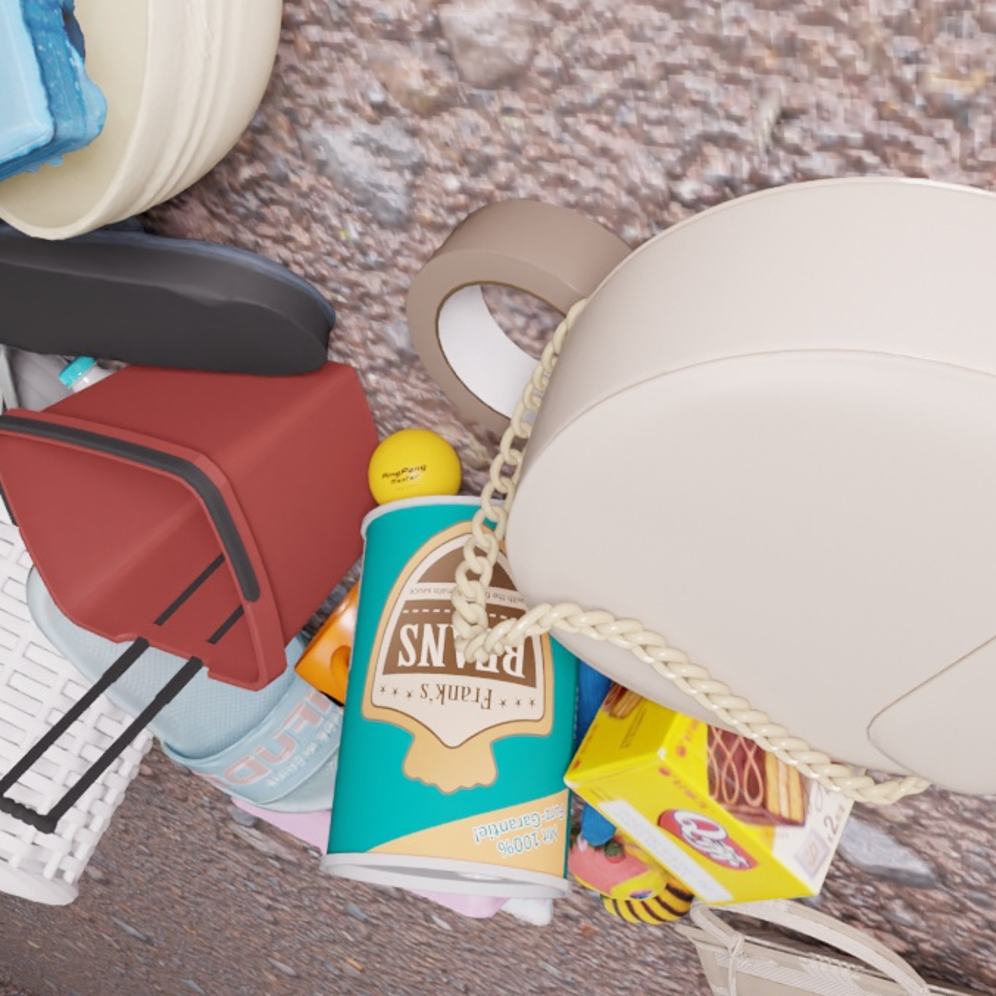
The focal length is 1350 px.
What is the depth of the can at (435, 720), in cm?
55.6
